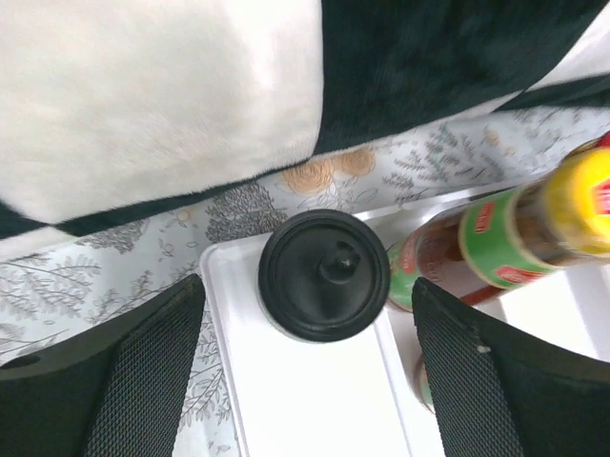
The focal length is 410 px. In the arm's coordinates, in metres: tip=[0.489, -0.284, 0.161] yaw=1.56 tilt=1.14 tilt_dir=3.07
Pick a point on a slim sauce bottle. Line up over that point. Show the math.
Slim sauce bottle: pixel (592, 213)
Spot straight below the gripper: (302, 293)
Gap right in the image: about 0.075 m
Gap up in the image: about 0.015 m
Image right, in the arm's axes = (cos(yaw), sin(yaw)) = (cos(1.56), sin(1.56)) = (0.011, 1.000)
Image up, in the arm's axes = (-sin(yaw), cos(yaw)) = (-1.000, 0.011)
Move = gap right * image right + gap up * image up = 0.075 * (0.011, 1.000) + 0.015 * (-1.000, 0.011) = (-0.014, 0.075) m
Target = tip + move = (0.489, -0.284) + (-0.014, 0.075) = (0.475, -0.209) m
Distance to move = sqrt((-0.014)^2 + 0.075^2) = 0.076 m
Lined up before the move (within 0.02 m)? 0.076 >= 0.02, so no
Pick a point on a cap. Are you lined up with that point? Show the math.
Cap: pixel (323, 270)
Spot straight below the gripper: (302, 293)
Gap right in the image: about 0.009 m
Gap up in the image: about 0.009 m
Image right, in the arm's axes = (cos(yaw), sin(yaw)) = (cos(1.56), sin(1.56)) = (0.011, 1.000)
Image up, in the arm's axes = (-sin(yaw), cos(yaw)) = (-1.000, 0.011)
Move = gap right * image right + gap up * image up = 0.009 * (0.011, 1.000) + 0.009 * (-1.000, 0.011) = (-0.009, 0.009) m
Target = tip + move = (0.489, -0.284) + (-0.009, 0.009) = (0.480, -0.275) m
Distance to move = sqrt((-0.009)^2 + 0.009^2) = 0.013 m
Lined up (within 0.02 m)? 0.013 < 0.02, so yes
